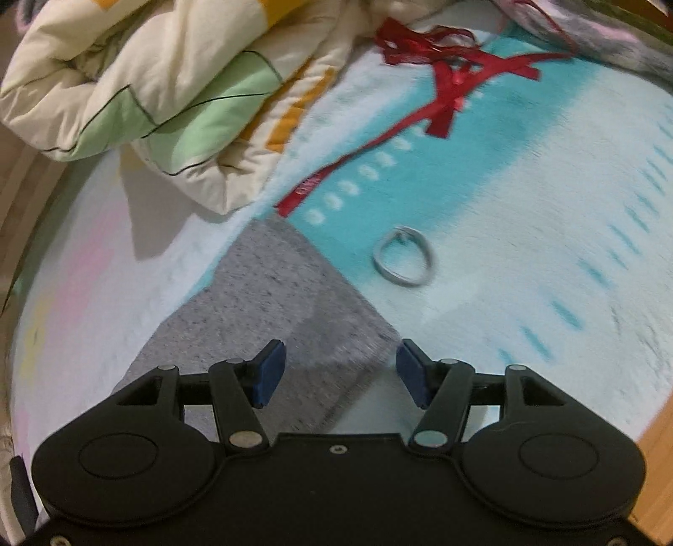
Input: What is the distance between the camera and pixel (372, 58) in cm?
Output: Roughly 23 cm.
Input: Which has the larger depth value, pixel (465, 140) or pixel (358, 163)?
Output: Pixel (358, 163).
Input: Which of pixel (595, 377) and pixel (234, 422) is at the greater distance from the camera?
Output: Pixel (595, 377).
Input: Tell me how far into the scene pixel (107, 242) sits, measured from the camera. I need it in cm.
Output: Roughly 37 cm.
